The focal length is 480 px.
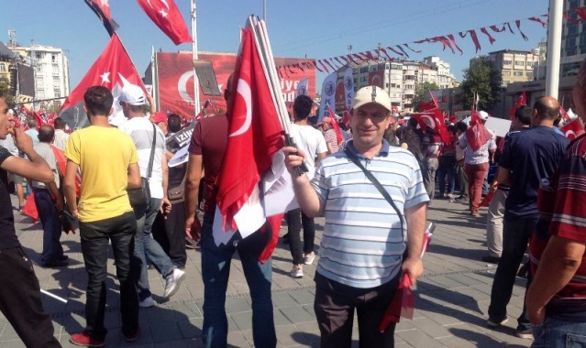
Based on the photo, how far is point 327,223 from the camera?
101 inches

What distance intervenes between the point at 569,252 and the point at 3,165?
9.25 feet

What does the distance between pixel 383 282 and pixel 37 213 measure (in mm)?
5466

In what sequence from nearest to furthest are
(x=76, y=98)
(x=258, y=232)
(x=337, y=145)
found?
(x=258, y=232), (x=76, y=98), (x=337, y=145)

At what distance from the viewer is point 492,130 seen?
1017 centimetres

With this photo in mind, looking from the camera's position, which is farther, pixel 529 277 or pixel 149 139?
pixel 149 139

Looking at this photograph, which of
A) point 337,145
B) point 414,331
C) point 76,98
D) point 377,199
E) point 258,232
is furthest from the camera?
point 337,145

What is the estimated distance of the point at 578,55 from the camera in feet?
211

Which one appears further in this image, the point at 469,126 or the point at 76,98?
the point at 469,126

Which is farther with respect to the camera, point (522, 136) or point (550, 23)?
point (550, 23)

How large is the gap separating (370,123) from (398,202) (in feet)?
1.44

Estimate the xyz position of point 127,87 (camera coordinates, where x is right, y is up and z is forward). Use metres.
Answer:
(-1.63, 0.85, 4.70)

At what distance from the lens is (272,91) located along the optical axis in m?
2.36

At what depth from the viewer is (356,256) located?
2439 millimetres

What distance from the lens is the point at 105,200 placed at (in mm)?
3625

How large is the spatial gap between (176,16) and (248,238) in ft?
22.7

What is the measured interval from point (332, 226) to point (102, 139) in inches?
78.9

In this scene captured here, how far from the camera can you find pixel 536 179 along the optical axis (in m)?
3.91

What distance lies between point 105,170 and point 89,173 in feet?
0.38

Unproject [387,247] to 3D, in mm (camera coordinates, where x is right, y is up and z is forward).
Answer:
(487, -381, 2461)

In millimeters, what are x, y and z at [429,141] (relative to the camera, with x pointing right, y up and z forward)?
(3128, 745, 10922)

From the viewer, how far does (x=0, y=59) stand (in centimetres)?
7544

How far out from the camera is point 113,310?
454 cm
